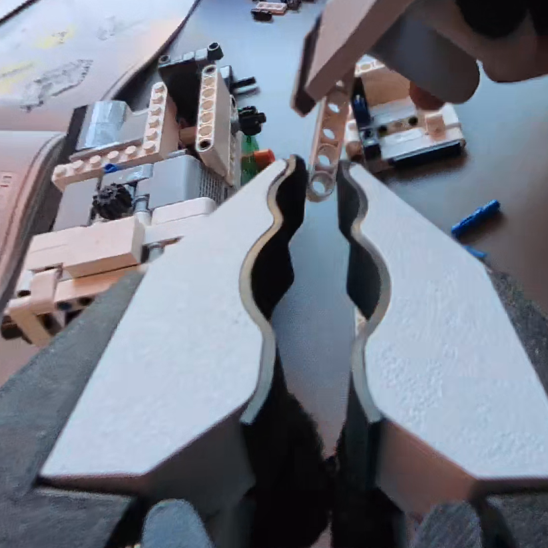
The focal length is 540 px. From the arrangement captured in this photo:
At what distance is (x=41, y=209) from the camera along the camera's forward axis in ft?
0.992

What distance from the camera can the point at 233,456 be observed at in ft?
0.235

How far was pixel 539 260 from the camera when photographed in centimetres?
20.5

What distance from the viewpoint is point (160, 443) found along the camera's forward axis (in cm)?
7.1

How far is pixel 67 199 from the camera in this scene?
0.212 m

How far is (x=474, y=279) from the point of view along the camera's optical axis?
93mm

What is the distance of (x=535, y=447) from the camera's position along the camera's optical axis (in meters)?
0.067

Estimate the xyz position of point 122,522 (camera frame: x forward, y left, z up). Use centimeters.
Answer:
(6.4, 1.6, -2.7)

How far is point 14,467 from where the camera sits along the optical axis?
0.230ft

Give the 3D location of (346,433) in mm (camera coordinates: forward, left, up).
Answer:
(189, -26, -54)

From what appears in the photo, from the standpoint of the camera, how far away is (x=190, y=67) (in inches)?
9.07
